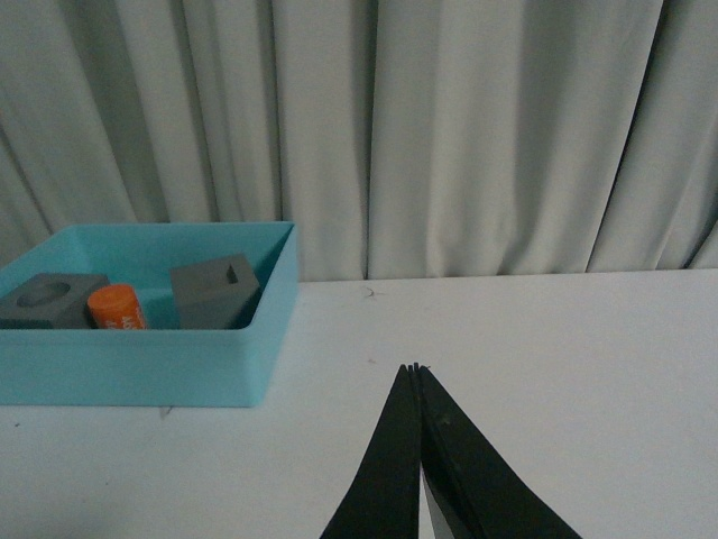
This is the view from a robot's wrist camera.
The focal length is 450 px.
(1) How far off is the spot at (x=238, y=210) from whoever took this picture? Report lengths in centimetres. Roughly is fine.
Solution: 59 cm
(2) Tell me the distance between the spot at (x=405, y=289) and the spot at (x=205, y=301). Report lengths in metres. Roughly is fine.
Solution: 0.28 m
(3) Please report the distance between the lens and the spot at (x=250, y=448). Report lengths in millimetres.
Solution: 404 mm
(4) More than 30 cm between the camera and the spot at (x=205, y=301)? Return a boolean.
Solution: true
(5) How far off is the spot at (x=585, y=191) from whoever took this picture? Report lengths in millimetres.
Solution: 566 mm
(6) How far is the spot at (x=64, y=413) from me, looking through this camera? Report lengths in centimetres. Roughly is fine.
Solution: 44 cm
